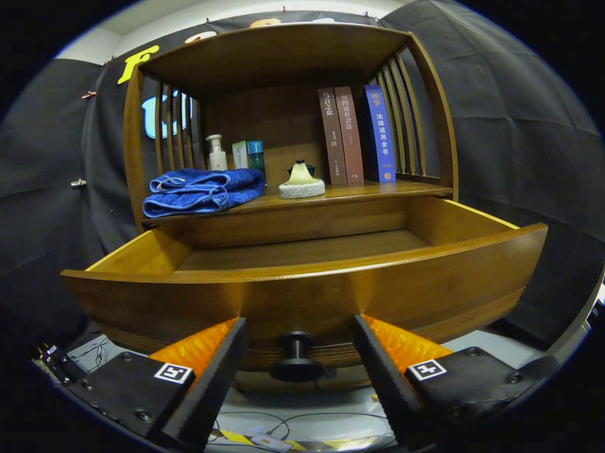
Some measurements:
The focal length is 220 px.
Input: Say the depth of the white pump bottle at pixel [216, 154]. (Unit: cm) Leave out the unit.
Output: 50.4
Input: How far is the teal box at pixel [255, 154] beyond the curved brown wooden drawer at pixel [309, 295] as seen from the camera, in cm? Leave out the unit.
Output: 38.2
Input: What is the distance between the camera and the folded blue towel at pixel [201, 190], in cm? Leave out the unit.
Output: 30.3
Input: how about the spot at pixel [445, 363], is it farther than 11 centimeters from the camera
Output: Nope
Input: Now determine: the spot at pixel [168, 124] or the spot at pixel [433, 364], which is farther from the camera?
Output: spot at pixel [168, 124]
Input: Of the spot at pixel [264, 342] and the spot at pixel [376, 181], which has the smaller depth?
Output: spot at pixel [264, 342]
